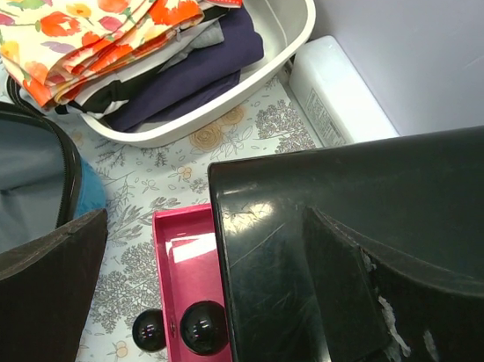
Sweeping sideways from the photo's centre, which direction gets you to the orange patterned cloth at [64, 20] before you hit the edge, right or left?
Answer: left
To shove the orange patterned cloth at [64, 20] toward the middle of the image, which side of it do you press on, left or right?
Answer: left
